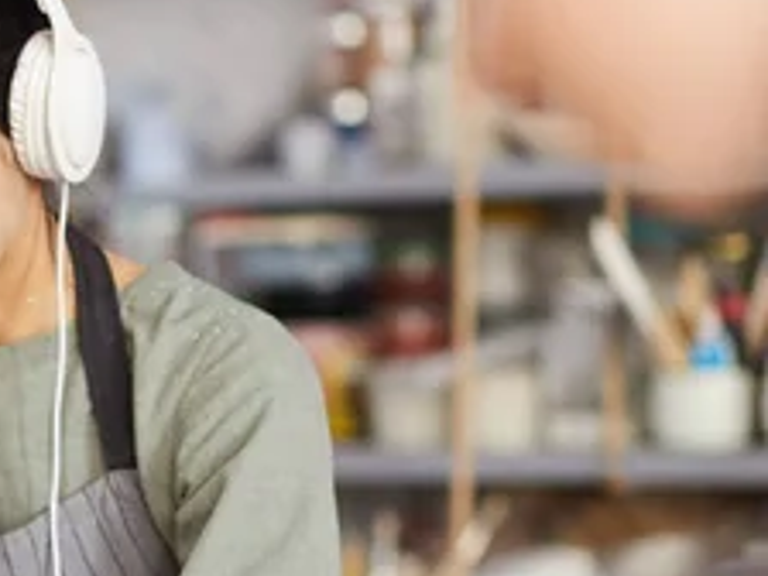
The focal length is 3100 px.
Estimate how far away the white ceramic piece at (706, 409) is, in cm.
400.0
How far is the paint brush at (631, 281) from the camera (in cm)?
404.3
